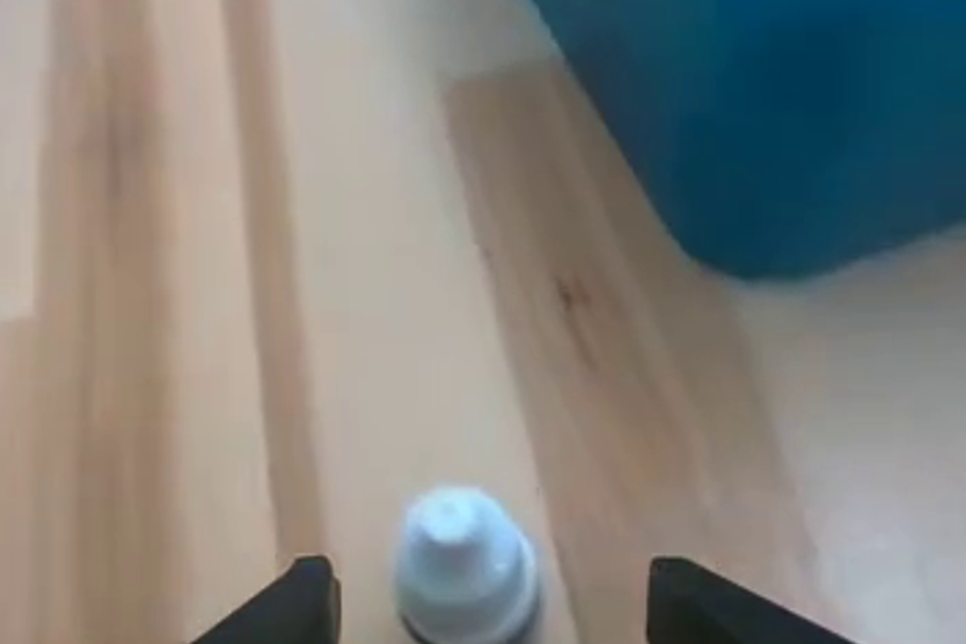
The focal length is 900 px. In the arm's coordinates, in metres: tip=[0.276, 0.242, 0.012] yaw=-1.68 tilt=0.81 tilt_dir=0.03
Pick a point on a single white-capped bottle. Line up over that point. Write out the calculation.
Single white-capped bottle: pixel (463, 590)
Where the gripper would land: (495, 589)
Error right in the image ≈ -0.004 m
Error up in the image ≈ -0.002 m
Image right, in the arm's axes = (cos(yaw), sin(yaw)) = (cos(-1.68), sin(-1.68)) = (-0.109, -0.994)
Image up, in the arm's axes = (-sin(yaw), cos(yaw)) = (0.994, -0.109)
Move = error right × image right + error up × image up = -0.004 × (-0.109, -0.994) + (-0.002) × (0.994, -0.109) = (-0.002, 0.004) m
Target = tip + move = (0.276, 0.242) + (-0.002, 0.004) = (0.274, 0.246) m
Distance to move = √((-0.002)² + 0.004²) = 0.004 m
Already lined up (within 0.02 m)? 0.004 < 0.02, so yes
